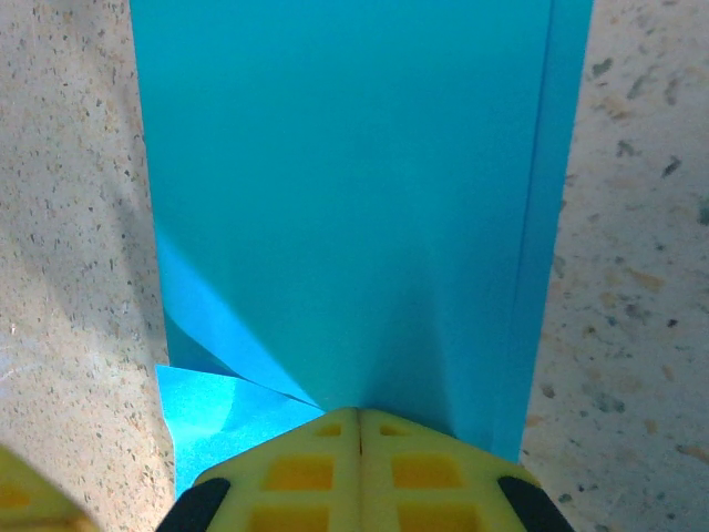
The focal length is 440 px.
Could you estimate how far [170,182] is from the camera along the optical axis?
123 mm

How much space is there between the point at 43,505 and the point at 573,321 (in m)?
0.094

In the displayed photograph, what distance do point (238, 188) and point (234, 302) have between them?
30 millimetres

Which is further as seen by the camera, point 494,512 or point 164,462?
point 164,462

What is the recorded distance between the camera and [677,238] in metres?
0.057

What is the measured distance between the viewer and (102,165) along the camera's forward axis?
0.145 m

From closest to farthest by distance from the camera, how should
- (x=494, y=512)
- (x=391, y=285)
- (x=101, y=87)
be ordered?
(x=494, y=512)
(x=391, y=285)
(x=101, y=87)

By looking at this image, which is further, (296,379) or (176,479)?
(176,479)

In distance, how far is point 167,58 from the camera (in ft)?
0.374

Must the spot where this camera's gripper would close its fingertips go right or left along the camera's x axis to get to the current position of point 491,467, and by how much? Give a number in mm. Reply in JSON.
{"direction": "right", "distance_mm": 19}

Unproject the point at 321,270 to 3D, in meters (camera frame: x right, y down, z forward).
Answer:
(-0.007, 0.000, 0.094)

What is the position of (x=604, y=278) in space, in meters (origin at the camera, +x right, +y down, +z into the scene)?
(0.036, 0.001, 0.063)

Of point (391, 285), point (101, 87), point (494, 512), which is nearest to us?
point (494, 512)

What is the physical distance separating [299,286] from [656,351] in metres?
0.068

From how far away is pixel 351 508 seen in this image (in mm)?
57

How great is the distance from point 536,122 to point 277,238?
0.060 metres

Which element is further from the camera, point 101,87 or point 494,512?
point 101,87

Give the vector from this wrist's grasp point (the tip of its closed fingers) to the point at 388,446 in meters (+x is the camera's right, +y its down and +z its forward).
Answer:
(0.004, -0.005, -0.020)

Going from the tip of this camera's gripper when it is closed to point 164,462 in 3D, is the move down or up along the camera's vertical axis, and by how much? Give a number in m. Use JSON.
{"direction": "down", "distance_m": 0.033}

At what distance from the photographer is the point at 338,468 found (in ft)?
0.221

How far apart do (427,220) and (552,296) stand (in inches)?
0.96

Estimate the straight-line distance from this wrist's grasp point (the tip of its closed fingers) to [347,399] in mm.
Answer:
7

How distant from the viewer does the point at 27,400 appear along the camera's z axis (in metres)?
0.237

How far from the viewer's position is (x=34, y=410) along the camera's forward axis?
0.755 ft

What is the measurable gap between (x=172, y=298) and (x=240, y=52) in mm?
74

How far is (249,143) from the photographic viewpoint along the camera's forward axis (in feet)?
0.332

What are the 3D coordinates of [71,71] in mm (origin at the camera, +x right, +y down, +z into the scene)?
(-98, -69, 148)
